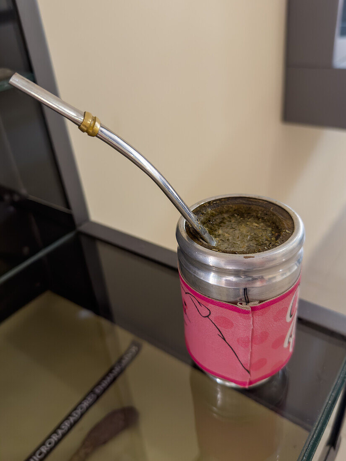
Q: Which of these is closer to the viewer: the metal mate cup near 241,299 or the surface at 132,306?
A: The metal mate cup near 241,299
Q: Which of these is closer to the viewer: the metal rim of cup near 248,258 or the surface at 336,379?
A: The metal rim of cup near 248,258
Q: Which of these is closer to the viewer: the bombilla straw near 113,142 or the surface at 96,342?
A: The bombilla straw near 113,142
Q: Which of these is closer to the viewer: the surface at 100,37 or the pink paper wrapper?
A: The pink paper wrapper
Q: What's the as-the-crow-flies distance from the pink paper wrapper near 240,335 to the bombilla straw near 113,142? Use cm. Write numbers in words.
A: Fourteen centimetres
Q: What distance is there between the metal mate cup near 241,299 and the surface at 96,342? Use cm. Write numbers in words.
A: Sixteen centimetres
